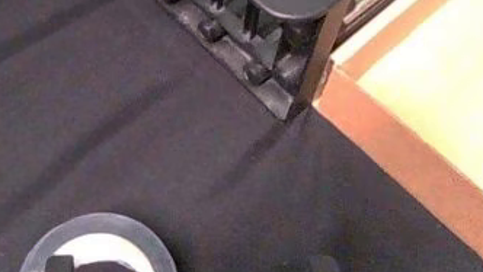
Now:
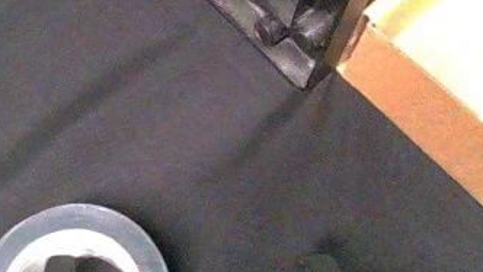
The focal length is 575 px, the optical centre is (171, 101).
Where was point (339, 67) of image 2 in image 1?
[314, 102]
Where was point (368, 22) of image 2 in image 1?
[334, 65]
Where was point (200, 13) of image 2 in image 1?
[197, 59]
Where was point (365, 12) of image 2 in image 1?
[331, 57]
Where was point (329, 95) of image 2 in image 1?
[306, 125]
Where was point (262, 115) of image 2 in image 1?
[251, 142]
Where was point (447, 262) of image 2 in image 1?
[405, 261]
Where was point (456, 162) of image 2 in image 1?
[410, 178]
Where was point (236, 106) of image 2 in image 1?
[229, 135]
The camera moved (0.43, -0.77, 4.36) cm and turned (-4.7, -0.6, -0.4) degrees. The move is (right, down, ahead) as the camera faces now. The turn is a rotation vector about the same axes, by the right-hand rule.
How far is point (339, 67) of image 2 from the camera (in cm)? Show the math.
In image 1: (314, 102)
Lens distortion: small
Corrected for the turn = (314, 102) rotated by (4.7, 0.6, 0.4) degrees = (321, 56)
Disparity in x = 321 - 339 = -18 px
Pixels from centre = 321 - 171 = 150 px
Depth = (focal length * move right - pixels from centre * move ahead) / disparity = (575 * 0.43 - 150 * 4.36) / (-18) = (247.25 - 654) / (-18) = -406.75 / (-18) = 22.6 cm
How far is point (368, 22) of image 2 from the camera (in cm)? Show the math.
In image 1: (334, 65)
Lens distortion: small
Corrected for the turn = (334, 65) rotated by (4.7, 0.6, 0.4) degrees = (342, 18)
Disparity in x = 342 - 368 = -26 px
Pixels from centre = 342 - 171 = 171 px
Depth = (focal length * move right - pixels from centre * move ahead) / disparity = (575 * 0.43 - 171 * 4.36) / (-26) = (247.25 - 745.56) / (-26) = -498.31 / (-26) = 19.2 cm
